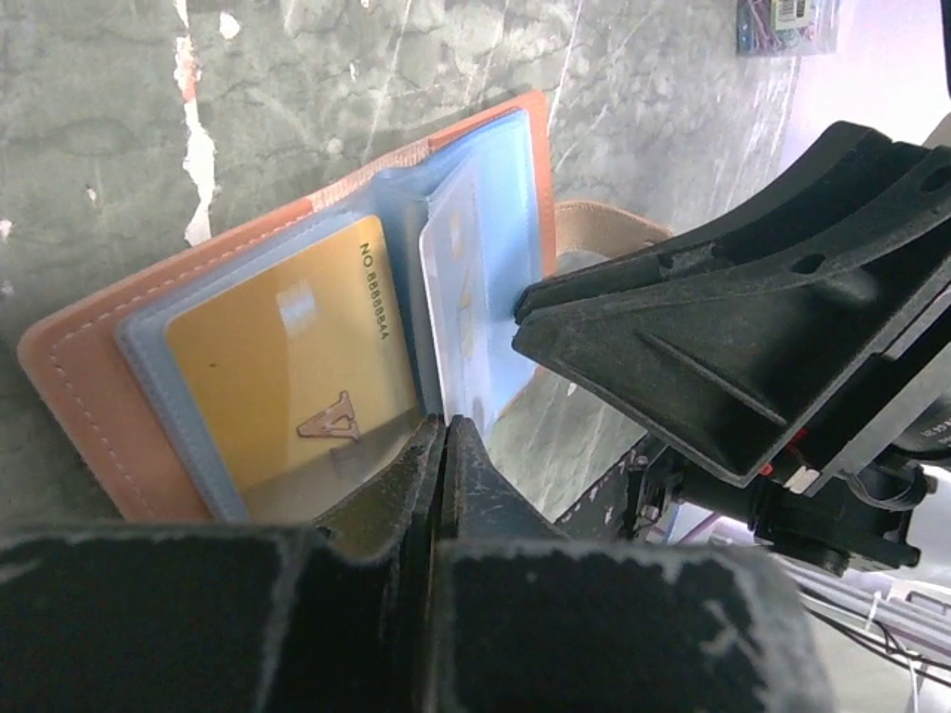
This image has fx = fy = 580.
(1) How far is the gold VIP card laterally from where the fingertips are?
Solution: Just about 3.8cm to the left.
